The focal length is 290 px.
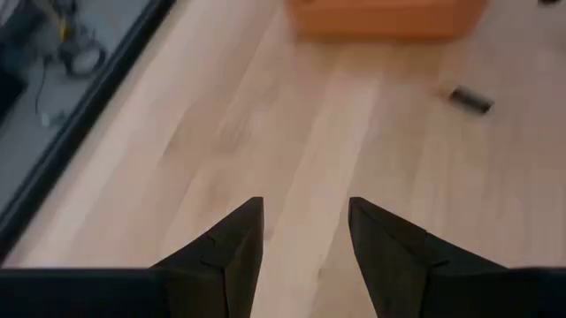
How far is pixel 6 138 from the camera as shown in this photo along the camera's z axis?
1.653 meters

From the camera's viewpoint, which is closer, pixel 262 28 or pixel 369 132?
pixel 369 132

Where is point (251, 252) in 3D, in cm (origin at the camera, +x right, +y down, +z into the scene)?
(-1.0, 2.7, 8.4)

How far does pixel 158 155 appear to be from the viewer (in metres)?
0.297

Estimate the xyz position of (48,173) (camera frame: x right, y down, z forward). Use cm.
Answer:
(-25.6, 1.3, 30.5)

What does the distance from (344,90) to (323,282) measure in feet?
0.572

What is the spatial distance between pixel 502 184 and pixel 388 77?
131 mm

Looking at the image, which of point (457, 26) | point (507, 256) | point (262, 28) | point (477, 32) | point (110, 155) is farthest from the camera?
point (262, 28)

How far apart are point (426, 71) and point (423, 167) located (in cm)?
9.7

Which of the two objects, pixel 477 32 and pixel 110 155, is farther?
pixel 110 155

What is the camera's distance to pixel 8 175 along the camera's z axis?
1508mm

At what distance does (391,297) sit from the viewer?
2.97 inches

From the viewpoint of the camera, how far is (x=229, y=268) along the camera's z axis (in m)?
0.061

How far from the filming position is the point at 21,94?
180.0 cm

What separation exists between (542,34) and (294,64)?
8.90 inches

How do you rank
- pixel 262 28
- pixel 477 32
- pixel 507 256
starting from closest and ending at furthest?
pixel 507 256 → pixel 477 32 → pixel 262 28

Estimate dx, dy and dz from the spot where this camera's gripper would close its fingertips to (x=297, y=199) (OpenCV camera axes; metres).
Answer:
(0.000, 0.013, 0.135)

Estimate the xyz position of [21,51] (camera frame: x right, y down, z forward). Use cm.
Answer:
(-186.0, -77.8, 200.1)

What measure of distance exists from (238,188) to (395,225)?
0.637 feet

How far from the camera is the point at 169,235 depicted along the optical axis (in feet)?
0.843

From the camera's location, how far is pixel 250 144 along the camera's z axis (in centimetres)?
27.7

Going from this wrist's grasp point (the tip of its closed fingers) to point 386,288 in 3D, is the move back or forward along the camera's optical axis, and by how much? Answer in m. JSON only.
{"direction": "back", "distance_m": 0.032}

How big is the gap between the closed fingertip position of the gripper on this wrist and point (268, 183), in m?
0.149

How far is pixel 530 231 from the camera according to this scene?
0.196 m

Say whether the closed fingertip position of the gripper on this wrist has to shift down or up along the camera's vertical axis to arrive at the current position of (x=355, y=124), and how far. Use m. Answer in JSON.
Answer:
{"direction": "up", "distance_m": 0.053}

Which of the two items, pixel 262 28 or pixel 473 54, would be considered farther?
pixel 262 28

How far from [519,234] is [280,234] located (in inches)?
6.75
